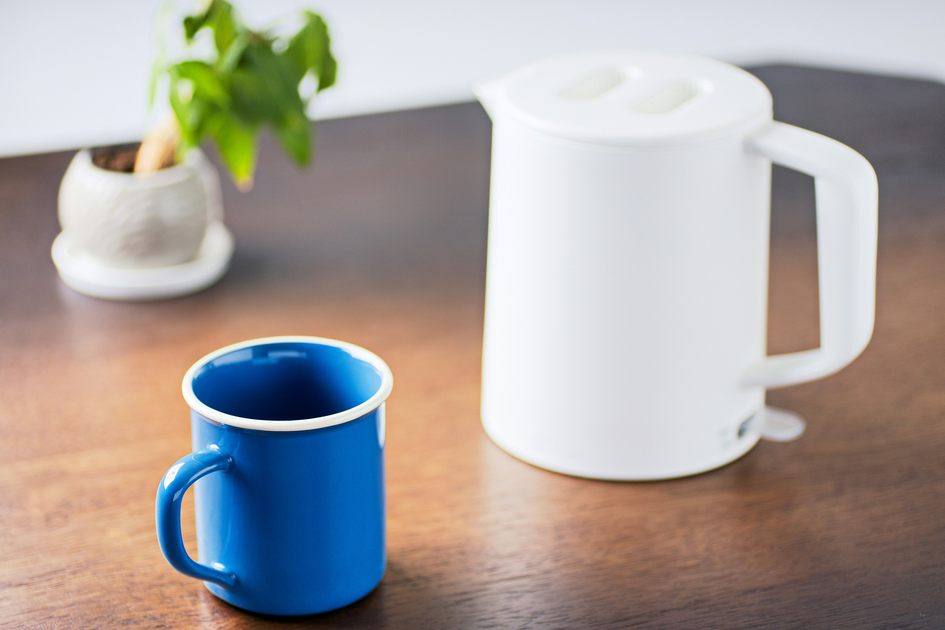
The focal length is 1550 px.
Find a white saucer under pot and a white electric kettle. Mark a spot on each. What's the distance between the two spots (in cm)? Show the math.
White saucer under pot: at (145, 279), depth ≈ 92.6 cm
White electric kettle: at (653, 262), depth ≈ 71.7 cm
Difference in the image plane ≈ 28.0 cm
Depth difference = 92.6 − 71.7 = 20.9 cm
Straight-line distance = √(difference in the image plane² + depth difference²) = √(28.0² + 20.9²) = 34.9 cm
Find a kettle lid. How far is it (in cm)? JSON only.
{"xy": [627, 96], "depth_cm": 73.8}
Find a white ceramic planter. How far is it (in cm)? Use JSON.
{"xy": [141, 230], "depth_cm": 91.1}
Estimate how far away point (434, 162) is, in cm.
113.4
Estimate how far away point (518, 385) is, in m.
0.76
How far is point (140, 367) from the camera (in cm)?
85.5
